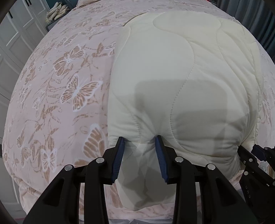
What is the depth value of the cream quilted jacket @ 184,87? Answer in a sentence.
The depth is 98 millimeters.
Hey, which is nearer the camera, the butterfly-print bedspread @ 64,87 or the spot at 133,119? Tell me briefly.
the spot at 133,119
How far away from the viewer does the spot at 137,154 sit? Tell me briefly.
Close to 122 millimeters.
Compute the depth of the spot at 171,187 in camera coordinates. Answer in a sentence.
The camera is 108 millimeters from the spot at 171,187.
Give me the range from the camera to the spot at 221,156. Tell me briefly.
95 millimeters or so.
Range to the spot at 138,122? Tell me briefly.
118 millimeters or so.
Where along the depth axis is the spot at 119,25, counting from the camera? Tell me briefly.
About 321 millimeters from the camera.
